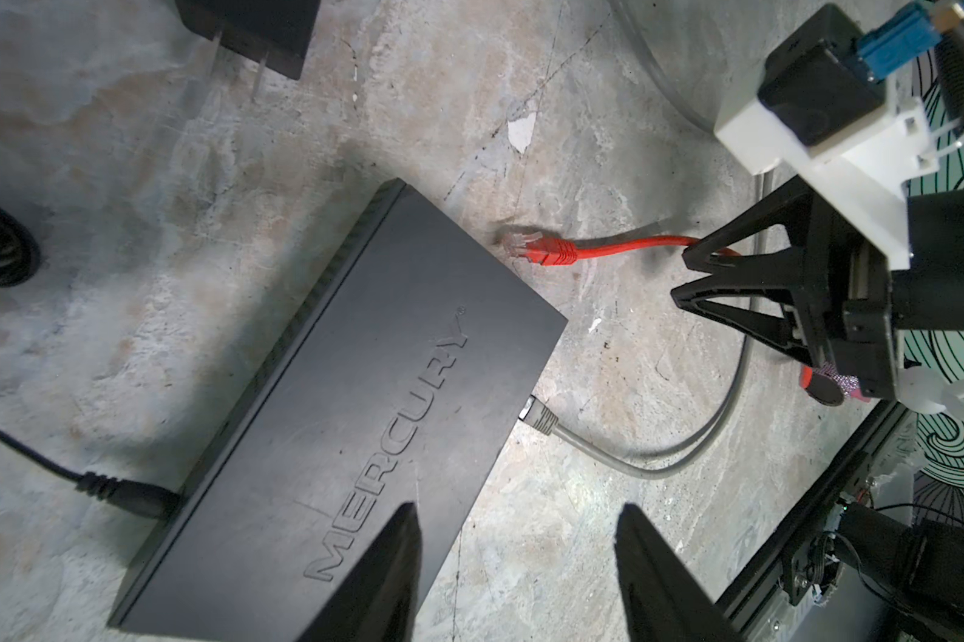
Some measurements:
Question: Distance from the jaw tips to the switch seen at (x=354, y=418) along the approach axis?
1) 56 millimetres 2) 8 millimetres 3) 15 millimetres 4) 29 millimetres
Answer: 1) 56 millimetres

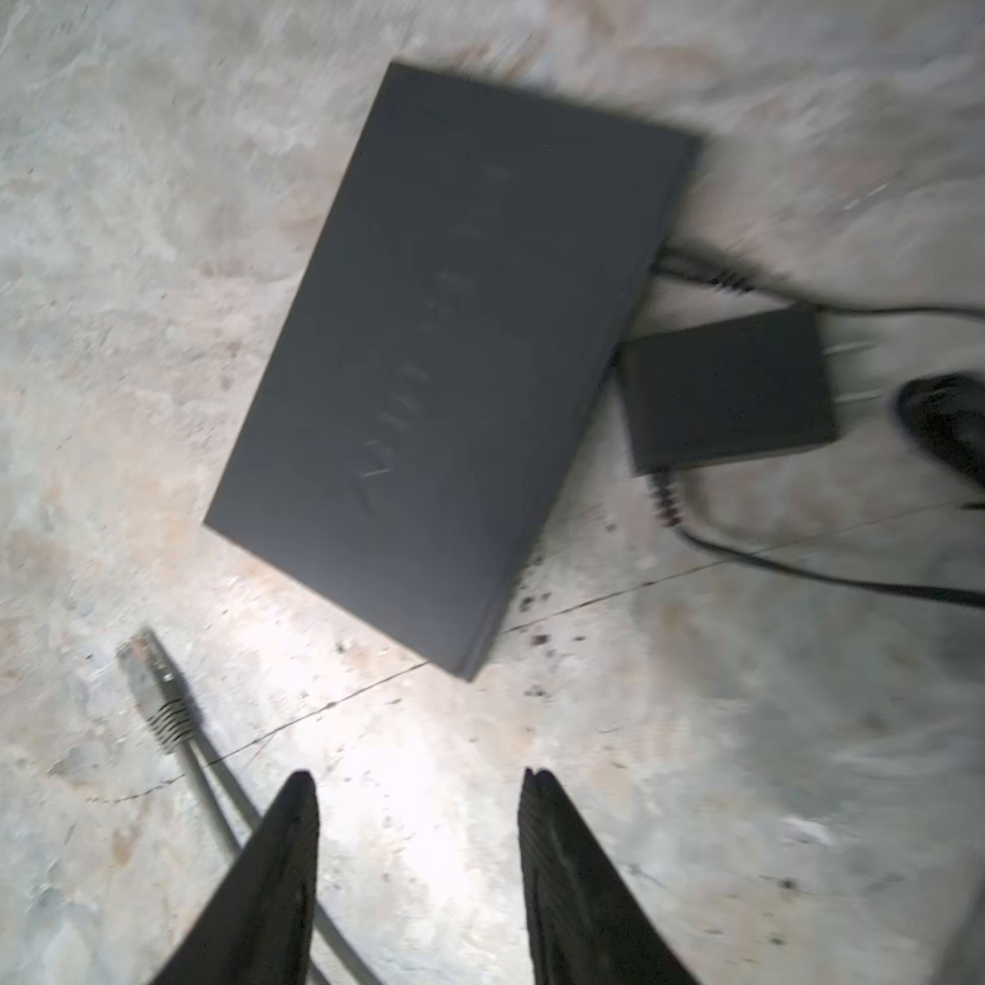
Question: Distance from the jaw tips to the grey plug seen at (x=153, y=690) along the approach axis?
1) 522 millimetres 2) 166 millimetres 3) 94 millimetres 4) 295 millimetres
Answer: 3) 94 millimetres

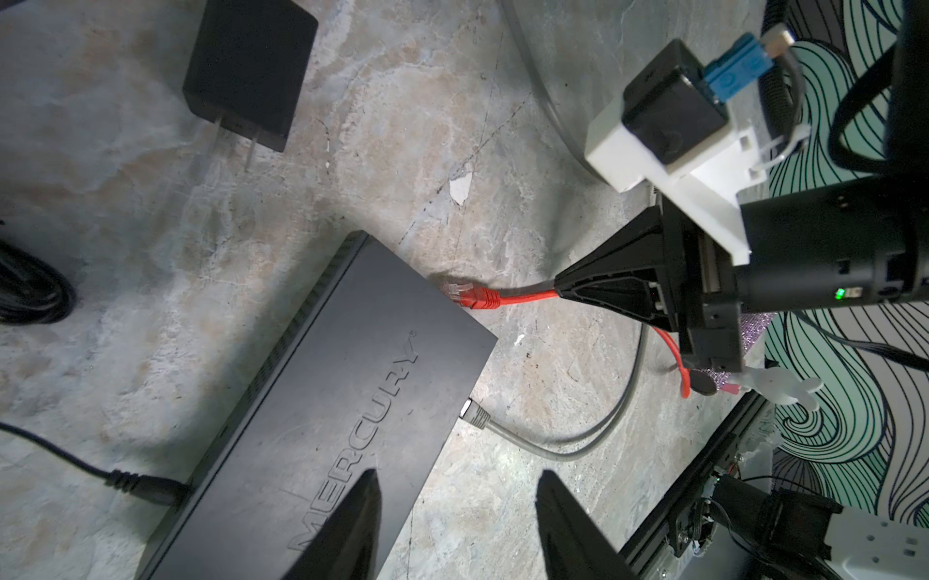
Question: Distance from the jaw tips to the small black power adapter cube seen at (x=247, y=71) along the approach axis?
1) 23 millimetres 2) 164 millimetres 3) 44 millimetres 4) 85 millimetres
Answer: 4) 85 millimetres

